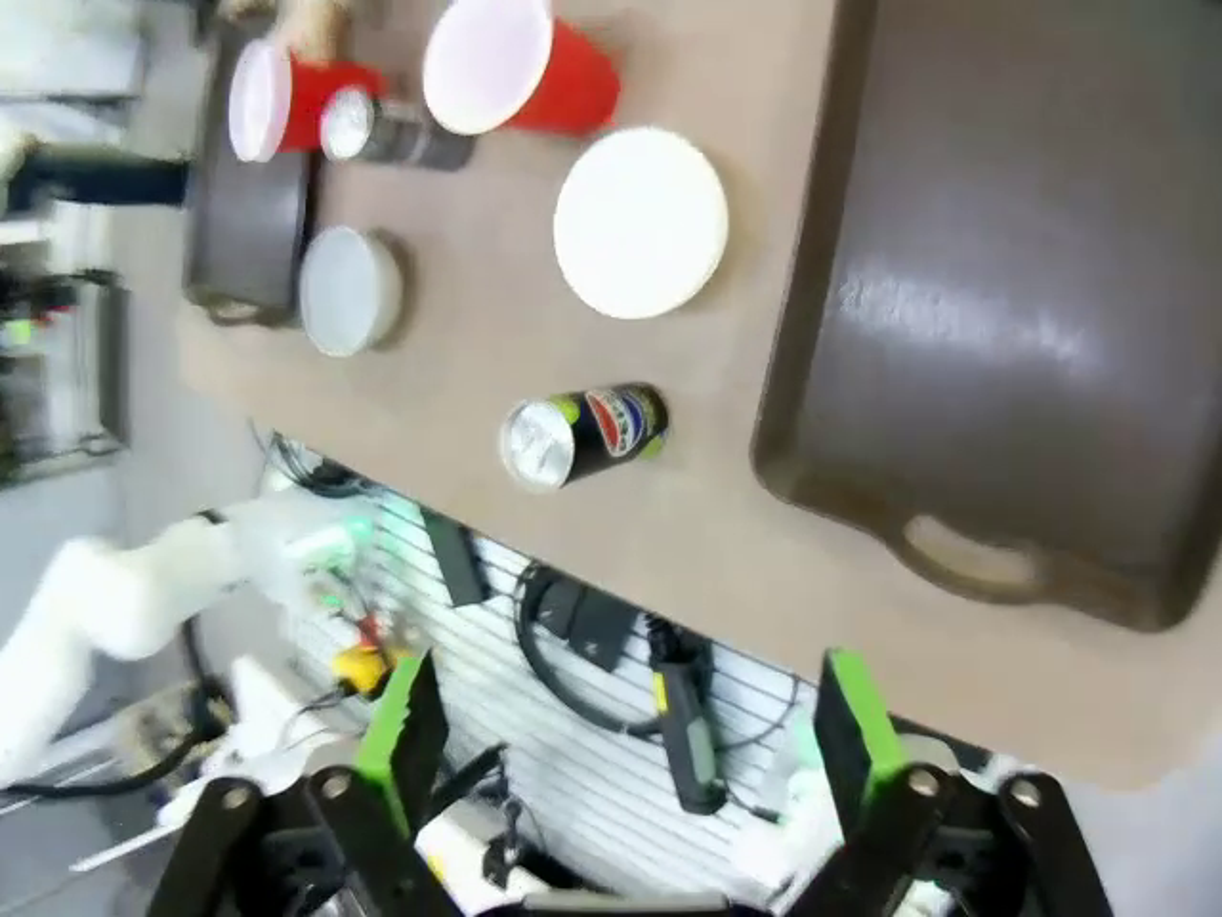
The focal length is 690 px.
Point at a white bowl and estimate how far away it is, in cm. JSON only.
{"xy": [350, 287], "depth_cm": 55.2}
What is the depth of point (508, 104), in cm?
35.5
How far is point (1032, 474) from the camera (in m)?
0.347
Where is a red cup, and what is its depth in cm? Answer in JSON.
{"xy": [510, 65], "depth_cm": 35.2}
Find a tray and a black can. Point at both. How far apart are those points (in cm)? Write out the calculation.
Tray: pixel (995, 383), depth ≈ 34.8 cm
Black can: pixel (575, 434), depth ≈ 37.5 cm
Offset in the image plane ≈ 23.7 cm
Depth offset = 37.5 - 34.8 = 2.7 cm
Total distance = √(offset in the image plane² + depth offset²) = √(23.7² + 2.7²) = 23.9 cm
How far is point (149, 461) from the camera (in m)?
2.994
